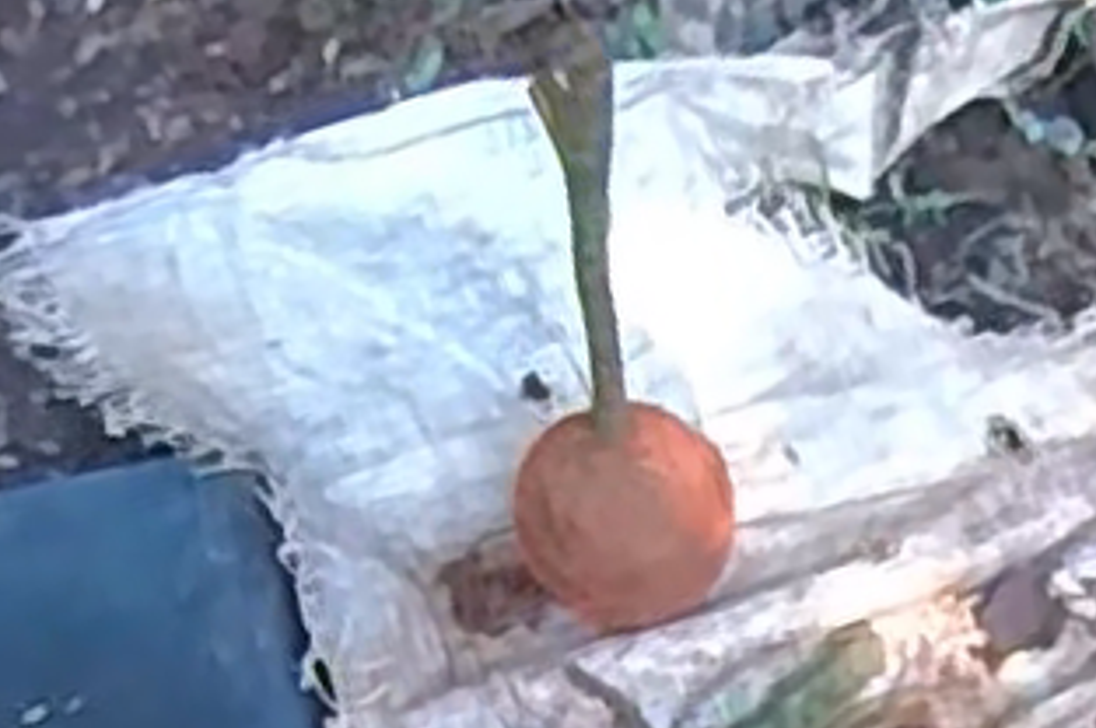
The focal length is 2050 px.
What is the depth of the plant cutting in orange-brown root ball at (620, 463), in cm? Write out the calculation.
Edge pixels: (593, 32), (593, 632)
Real size: about 18.5 cm
Apparent size = 632 - 32 = 600 px
Depth = focal length * real size / apparent size = 2050 * 18.5 / 600 = 63.2 cm
